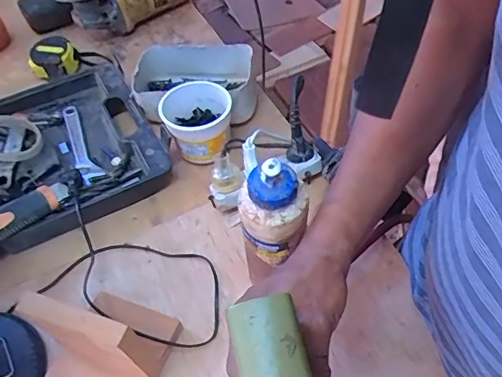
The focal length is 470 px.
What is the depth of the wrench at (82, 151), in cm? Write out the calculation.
Edge pixels: (63, 109), (96, 179)
Actual size parallel to the image plane: about 11.1 cm
Size in pixels = sqrt((96 - 63)^2 + (179 - 109)^2) = 77 px
Distance = focal length * actual size / size in pixels = 470 * 11.1 / 77 = 67.8 cm
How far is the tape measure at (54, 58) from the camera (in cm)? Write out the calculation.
Edge pixels: (29, 66), (75, 50)
Actual size parallel to the image plane: about 8.1 cm
Size in pixels = sqrt((75 - 29)^2 + (66 - 50)^2) = 49 px
Distance = focal length * actual size / size in pixels = 470 * 8.1 / 49 = 77.7 cm
